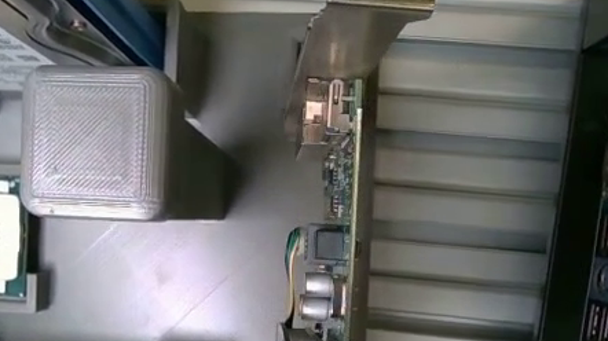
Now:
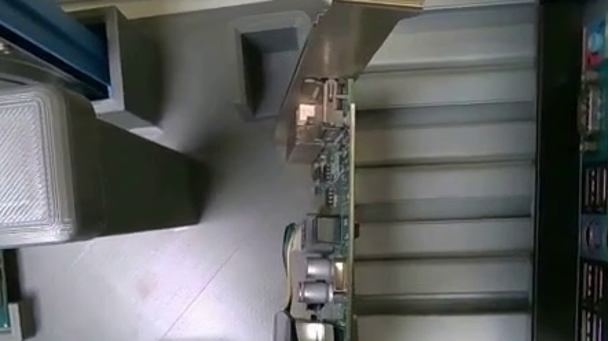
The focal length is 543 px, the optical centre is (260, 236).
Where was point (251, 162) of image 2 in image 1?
[283, 166]
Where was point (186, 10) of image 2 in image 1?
[237, 10]
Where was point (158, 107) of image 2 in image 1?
[199, 100]
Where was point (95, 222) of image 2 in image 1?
[174, 205]
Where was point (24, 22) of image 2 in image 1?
[103, 3]
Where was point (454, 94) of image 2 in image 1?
[487, 126]
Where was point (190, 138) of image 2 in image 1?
[228, 134]
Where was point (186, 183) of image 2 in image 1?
[221, 178]
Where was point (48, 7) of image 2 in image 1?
out of view
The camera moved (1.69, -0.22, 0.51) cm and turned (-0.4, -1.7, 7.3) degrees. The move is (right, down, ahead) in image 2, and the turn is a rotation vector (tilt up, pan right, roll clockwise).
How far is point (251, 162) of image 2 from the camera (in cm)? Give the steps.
In image 1: (283, 166)
Lens distortion: small
With the camera's turn undone = (283, 166) rotated by (0.4, 1.7, -7.3) degrees = (290, 159)
Parallax in x = 290 - 251 = 39 px
Pixels from centre = 290 - 260 = 30 px
Depth = (focal length * move right - pixels from centre * move ahead) / parallax = (543 * 1.69 - 30 * 0.51) / 39 = (917.67 - 15.3) / 39 = 902.37 / 39 = 23.1 cm
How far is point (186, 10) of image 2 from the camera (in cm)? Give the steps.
In image 1: (237, 10)
Lens distortion: small
With the camera's turn undone = (237, 10) rotated by (0.4, 1.7, -7.3) degrees = (224, 10)
Parallax in x = 224 - 186 = 38 px
Pixels from centre = 224 - 260 = -36 px
Depth = (focal length * move right - pixels from centre * move ahead) / parallax = (543 * 1.69 - (-36) * 0.51) / 38 = (917.67 - (-18.36)) / 38 = 936.03 / 38 = 24.6 cm
